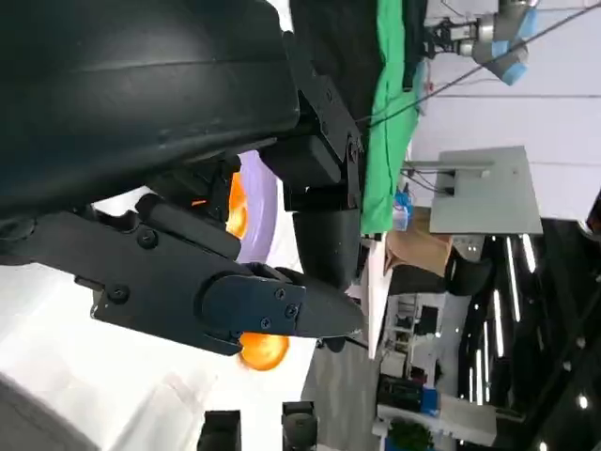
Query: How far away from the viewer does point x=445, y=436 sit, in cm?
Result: roughly 476.2 cm
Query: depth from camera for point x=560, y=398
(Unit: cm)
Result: roughly 356.0 cm
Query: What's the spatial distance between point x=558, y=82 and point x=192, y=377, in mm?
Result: roughly 2124 mm
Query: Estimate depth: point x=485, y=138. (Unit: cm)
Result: roughly 204.1 cm
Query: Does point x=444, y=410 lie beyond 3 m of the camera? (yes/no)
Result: yes
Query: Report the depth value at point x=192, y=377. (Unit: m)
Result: roughly 0.358 m
